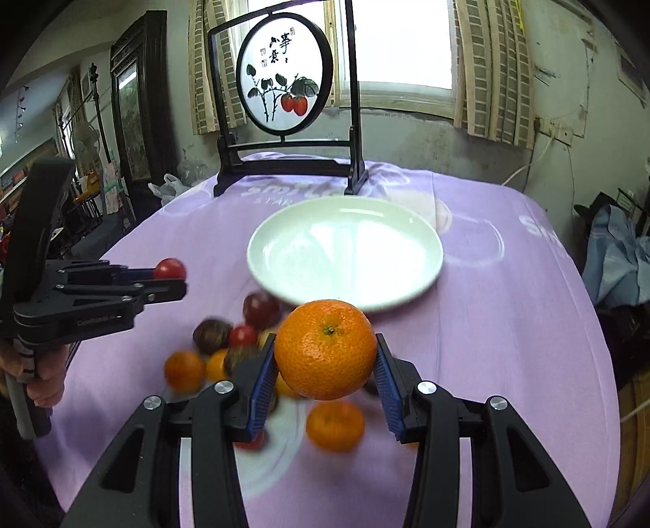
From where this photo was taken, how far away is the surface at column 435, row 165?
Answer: approximately 97.3 cm
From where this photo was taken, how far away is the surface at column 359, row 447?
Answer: approximately 16.5 cm
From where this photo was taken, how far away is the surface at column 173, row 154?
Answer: approximately 131.7 cm
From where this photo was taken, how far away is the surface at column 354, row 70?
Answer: approximately 34.7 cm
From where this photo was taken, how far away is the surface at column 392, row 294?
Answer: approximately 27.9 cm
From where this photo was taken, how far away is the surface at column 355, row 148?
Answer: approximately 45.2 cm
